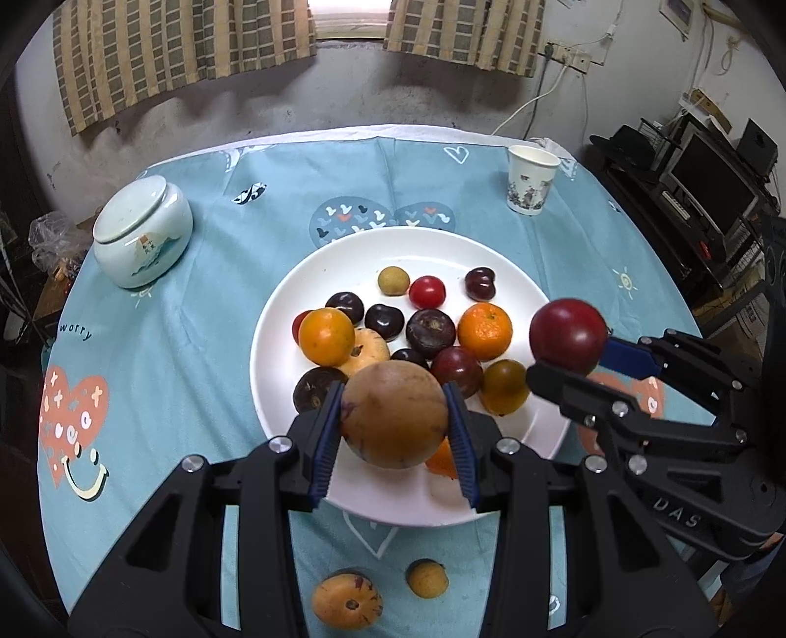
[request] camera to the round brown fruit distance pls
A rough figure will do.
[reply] 4 inches
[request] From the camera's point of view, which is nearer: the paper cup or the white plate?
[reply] the white plate
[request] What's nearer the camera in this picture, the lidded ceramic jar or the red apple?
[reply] the red apple
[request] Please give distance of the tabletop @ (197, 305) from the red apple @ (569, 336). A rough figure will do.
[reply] 12 inches
